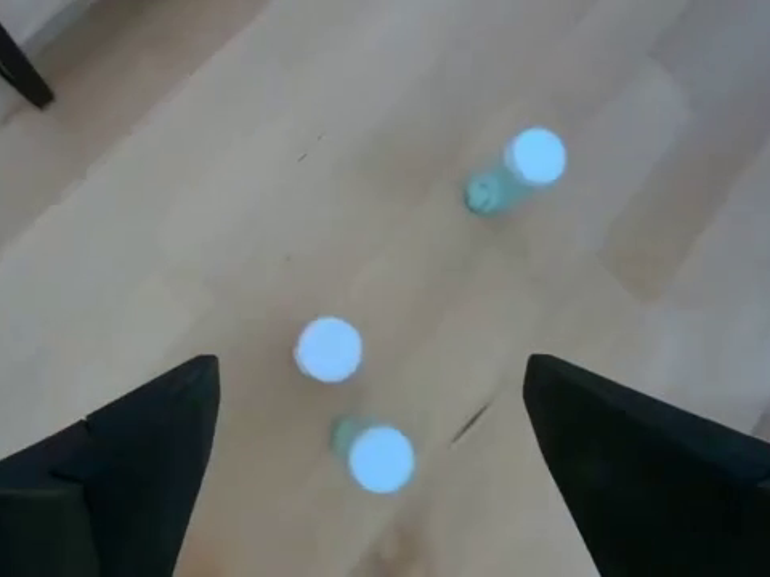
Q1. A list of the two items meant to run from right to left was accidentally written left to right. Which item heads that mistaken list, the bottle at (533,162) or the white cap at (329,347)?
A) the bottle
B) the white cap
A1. B

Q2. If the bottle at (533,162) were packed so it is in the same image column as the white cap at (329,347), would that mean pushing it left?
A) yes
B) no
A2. A

